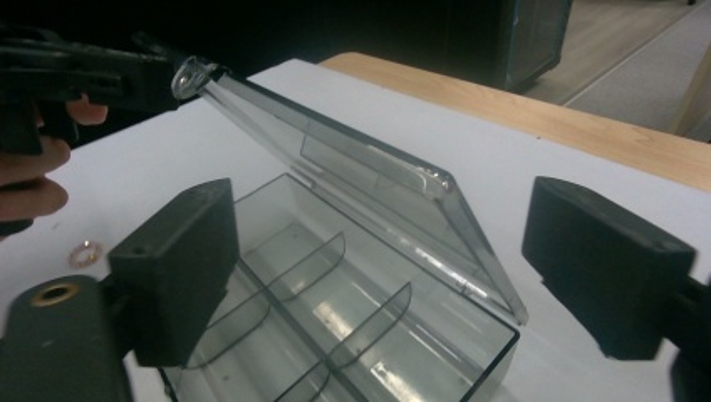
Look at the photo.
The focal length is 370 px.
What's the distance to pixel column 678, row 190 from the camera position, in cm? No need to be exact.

26 cm

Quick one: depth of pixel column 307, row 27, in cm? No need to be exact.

93 cm

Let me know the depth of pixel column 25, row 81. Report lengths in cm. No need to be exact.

15 cm

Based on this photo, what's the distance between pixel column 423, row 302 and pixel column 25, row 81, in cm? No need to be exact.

21 cm

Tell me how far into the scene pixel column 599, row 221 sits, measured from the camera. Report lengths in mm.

71 mm

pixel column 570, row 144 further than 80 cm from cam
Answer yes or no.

No

